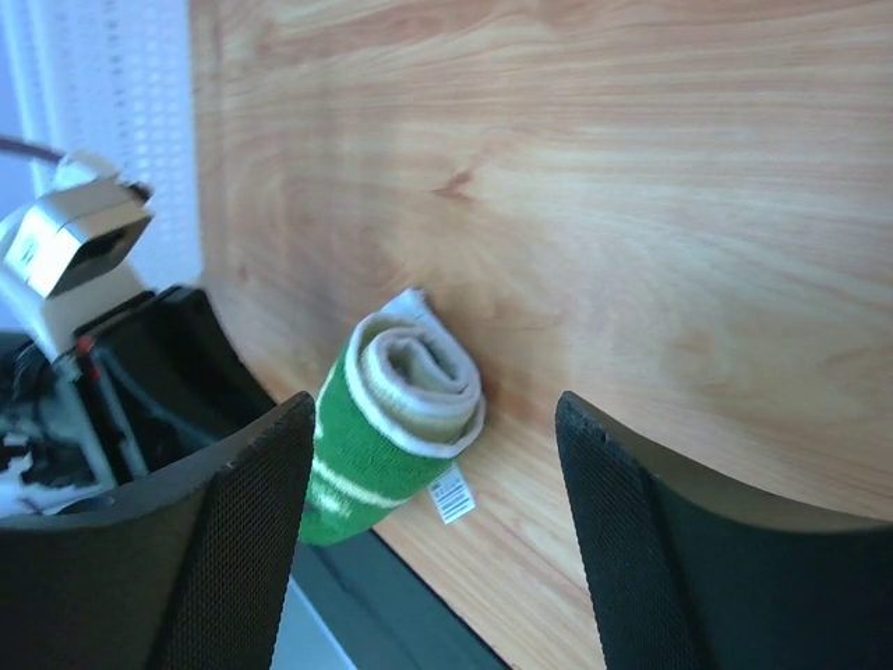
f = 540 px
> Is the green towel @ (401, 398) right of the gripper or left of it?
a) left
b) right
a
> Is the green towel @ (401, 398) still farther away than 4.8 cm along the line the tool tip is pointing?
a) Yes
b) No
b
